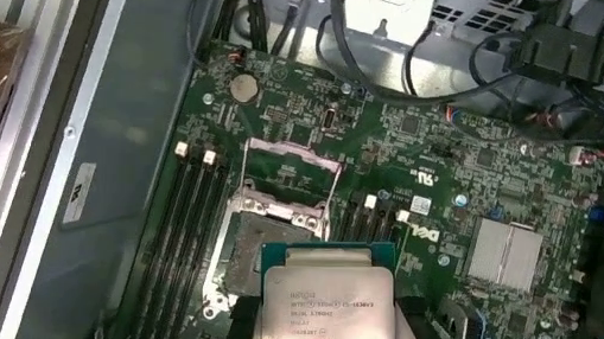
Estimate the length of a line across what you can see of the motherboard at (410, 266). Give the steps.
Physical size ≈ 30.7 cm
Edge pixels: (156, 191), (576, 315)
Size in the image = sqrt((576 - 156)^2 + (315 - 191)^2) = 438 px
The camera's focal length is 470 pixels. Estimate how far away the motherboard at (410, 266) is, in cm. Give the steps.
Depth = focal length * physical size / size in the image = 470 * 30.7 / 438 = 32.9 cm
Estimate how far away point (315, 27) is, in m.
0.362
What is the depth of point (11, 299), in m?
0.189
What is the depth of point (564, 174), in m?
0.335
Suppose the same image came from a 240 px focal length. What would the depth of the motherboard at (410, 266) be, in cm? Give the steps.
Depth = focal length * physical size / size in the image = 240 * 30.7 / 438 = 16.8 cm
